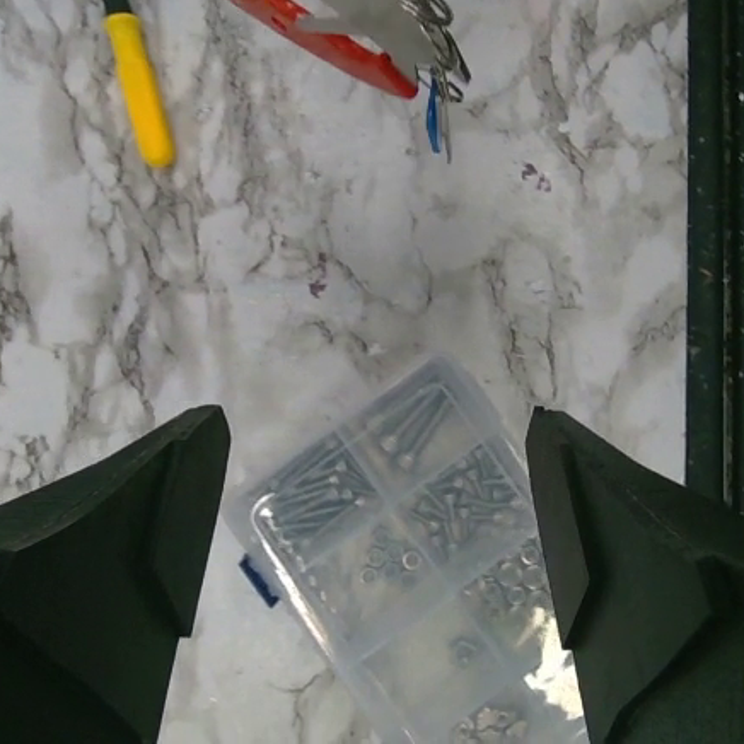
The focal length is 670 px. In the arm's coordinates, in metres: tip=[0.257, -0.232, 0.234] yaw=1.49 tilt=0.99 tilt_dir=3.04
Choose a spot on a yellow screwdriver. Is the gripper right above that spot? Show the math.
Yellow screwdriver: at (137, 82)
Spot straight below the gripper: (382, 423)
Offset right in the image ~ -0.130 m
Offset up in the image ~ 0.179 m
Image right, in the arm's axes = (cos(yaw), sin(yaw)) = (cos(1.49), sin(1.49)) = (0.081, 0.997)
Image up, in the arm's axes = (-sin(yaw), cos(yaw)) = (-0.997, 0.081)
Move = offset right * image right + offset up * image up = -0.130 * (0.081, 0.997) + 0.179 * (-0.997, 0.081) = (-0.189, -0.115) m
Target = tip + move = (0.257, -0.232) + (-0.189, -0.115) = (0.068, -0.347) m
Length of the move = sqrt((-0.189)**2 + (-0.115)**2) = 0.221 m
Lined up (within 0.02 m)? 0.221 >= 0.02, so no
